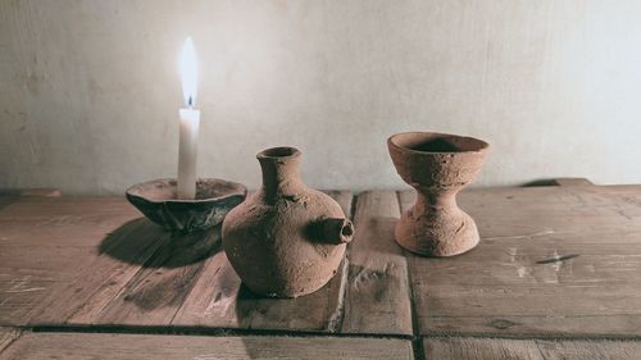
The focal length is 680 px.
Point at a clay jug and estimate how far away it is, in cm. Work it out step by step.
Pixel: (285, 231)
Edges: (282, 147), (289, 296)
Apparent span = √((289 - 282)² + (296 - 147)²) = 149 px
Actual span ≈ 13.1 cm
Depth = focal length × actual span / apparent span = 680 × 13.1 / 149 = 59.8 cm
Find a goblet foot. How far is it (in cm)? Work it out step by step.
Pixel: (436, 233)
Edges: (394, 232), (478, 236)
Apparent span = √((478 - 394)² + (236 - 232)²) = 84 px
Actual span ≈ 8.6 cm
Depth = focal length × actual span / apparent span = 680 × 8.6 / 84 = 69.6 cm
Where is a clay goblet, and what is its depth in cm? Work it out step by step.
Pixel: (436, 190)
Edges: (435, 132), (437, 255)
Apparent span = √((437 - 435)² + (255 - 132)²) = 123 px
Actual span ≈ 12.4 cm
Depth = focal length × actual span / apparent span = 680 × 12.4 / 123 = 68.6 cm
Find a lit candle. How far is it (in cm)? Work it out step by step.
Pixel: (189, 123)
Edges: (187, 197), (190, 37)
Apparent span = √((190 - 187)² + (197 - 37)²) = 160 px
Actual span ≈ 17.0 cm
Depth = focal length × actual span / apparent span = 680 × 17.0 / 160 = 72.2 cm
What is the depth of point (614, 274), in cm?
63.1
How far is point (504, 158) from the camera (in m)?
0.90
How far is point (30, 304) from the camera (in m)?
0.60
